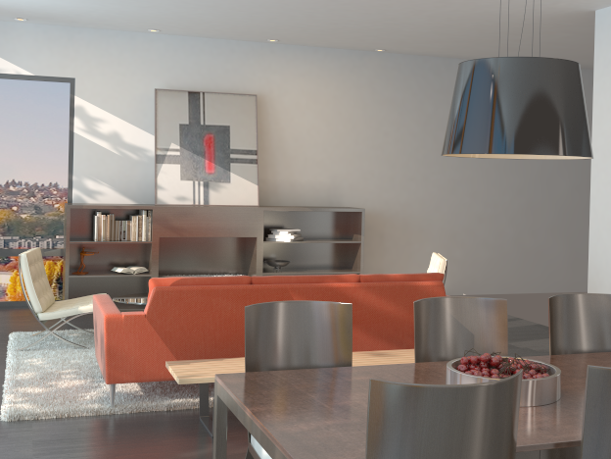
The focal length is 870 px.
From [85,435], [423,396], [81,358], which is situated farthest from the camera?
[81,358]

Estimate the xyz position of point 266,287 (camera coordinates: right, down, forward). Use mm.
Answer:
(-249, 377, 5701)

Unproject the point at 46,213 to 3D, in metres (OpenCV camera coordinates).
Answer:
(-2.92, -0.19, 10.00)

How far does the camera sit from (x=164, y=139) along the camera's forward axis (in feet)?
32.9

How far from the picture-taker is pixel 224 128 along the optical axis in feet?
33.7

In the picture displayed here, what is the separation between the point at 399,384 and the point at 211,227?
25.0 feet

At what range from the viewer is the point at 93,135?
10025mm

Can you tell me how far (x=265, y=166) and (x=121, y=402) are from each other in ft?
17.5

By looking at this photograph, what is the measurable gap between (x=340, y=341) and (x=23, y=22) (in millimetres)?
7275

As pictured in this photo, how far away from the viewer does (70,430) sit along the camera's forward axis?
17.1ft

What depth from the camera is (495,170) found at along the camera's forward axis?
38.1ft

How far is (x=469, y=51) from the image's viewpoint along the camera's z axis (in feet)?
35.1

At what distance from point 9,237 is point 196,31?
10.2 ft

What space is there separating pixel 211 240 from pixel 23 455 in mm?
5214

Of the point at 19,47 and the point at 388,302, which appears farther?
the point at 19,47

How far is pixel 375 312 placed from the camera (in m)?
5.98

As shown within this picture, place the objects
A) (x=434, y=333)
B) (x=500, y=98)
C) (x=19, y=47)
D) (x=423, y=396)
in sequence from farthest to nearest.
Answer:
1. (x=19, y=47)
2. (x=434, y=333)
3. (x=500, y=98)
4. (x=423, y=396)

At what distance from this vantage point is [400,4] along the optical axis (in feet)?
26.2

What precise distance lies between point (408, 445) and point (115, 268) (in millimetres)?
7804

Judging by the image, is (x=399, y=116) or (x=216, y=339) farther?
(x=399, y=116)

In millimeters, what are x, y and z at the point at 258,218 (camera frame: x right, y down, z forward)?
(-538, -131, 9962)

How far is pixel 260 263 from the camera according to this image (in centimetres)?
1001

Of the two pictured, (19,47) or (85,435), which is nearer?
(85,435)
